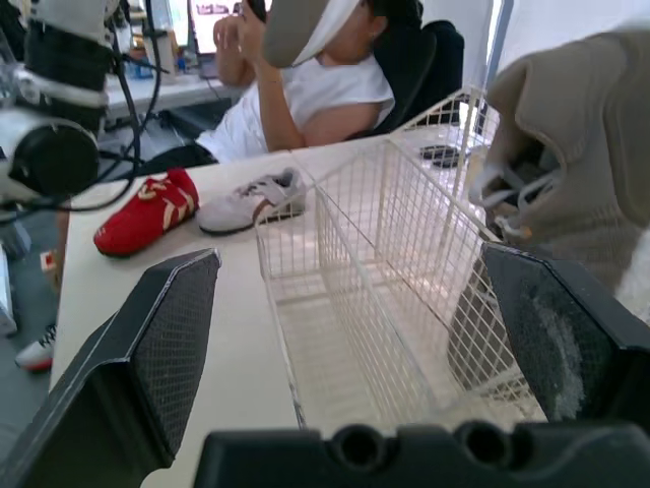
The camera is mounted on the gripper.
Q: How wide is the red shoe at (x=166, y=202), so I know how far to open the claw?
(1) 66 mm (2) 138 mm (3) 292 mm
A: 1
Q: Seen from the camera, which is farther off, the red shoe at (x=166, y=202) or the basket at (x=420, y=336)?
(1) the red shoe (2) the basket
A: 1
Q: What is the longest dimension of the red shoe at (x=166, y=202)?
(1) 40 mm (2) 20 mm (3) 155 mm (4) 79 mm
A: 3
